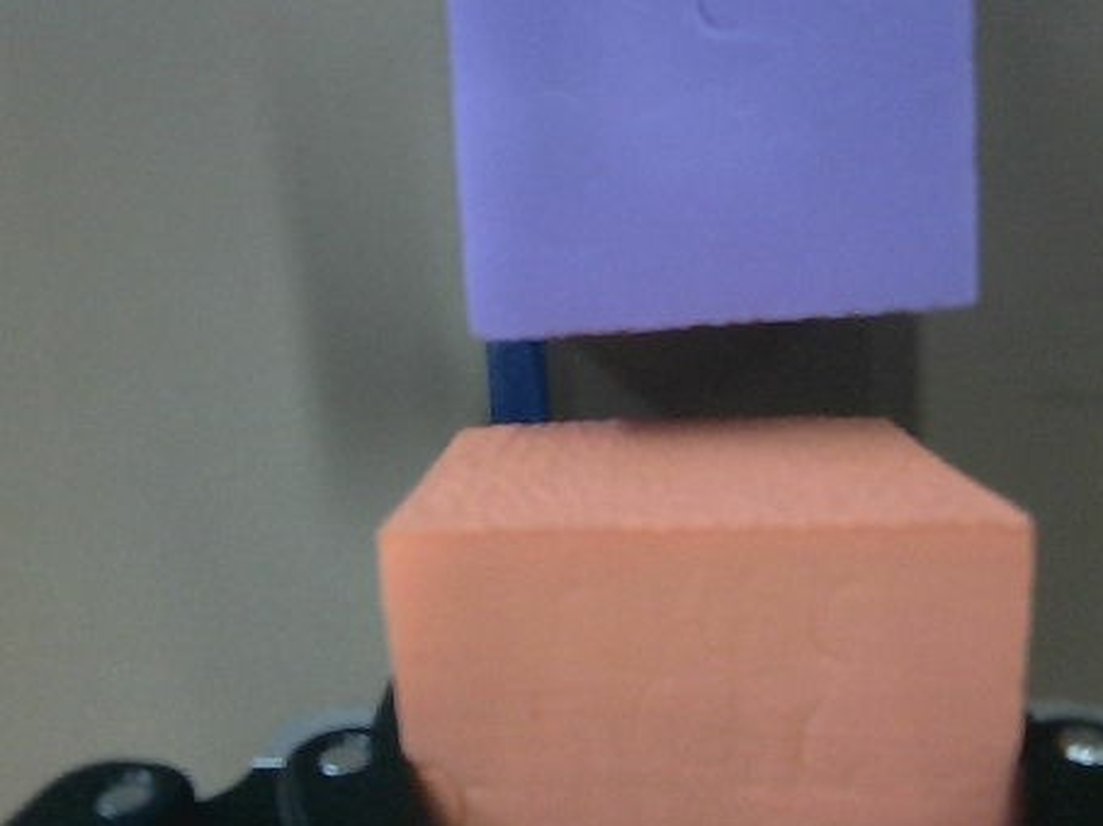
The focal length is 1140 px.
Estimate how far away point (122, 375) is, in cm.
20.3
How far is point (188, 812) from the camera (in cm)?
9.8
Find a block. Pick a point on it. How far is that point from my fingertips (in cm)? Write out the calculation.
Where the fingertips would meet: at (684, 641), depth ≈ 15.9 cm
Block: at (710, 659), depth ≈ 10.1 cm
Forward = object depth - fingertip depth = 10.1 - 15.9 = -5.8 cm
Right of the fingertips ≈ -0.2 cm
Down from the fingertips ≈ -1.2 cm
Distance = √(forward² + right² + down²) = √((-5.8)² + (-0.2)² + (-1.2)²) = 5.9 cm
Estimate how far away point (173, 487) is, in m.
0.205
